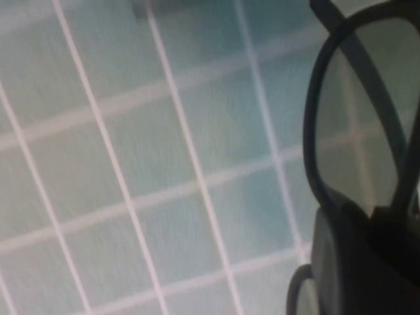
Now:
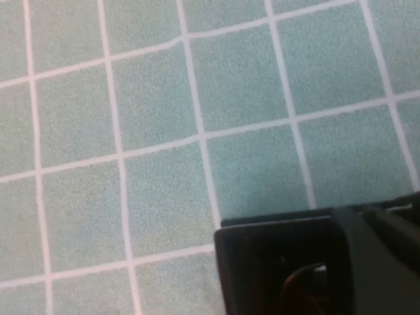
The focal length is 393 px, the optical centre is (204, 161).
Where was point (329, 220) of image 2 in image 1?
on the gripper
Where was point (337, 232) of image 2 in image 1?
on the gripper
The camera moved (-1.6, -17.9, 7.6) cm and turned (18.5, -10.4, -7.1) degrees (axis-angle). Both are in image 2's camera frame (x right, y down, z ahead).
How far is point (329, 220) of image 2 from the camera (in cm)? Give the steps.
Same point in image 1: it moves with the camera, so can't triangulate
Depth ≈ 11.8 cm
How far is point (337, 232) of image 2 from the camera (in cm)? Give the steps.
Same point in image 1: it moves with the camera, so can't triangulate
Depth ≈ 10.9 cm
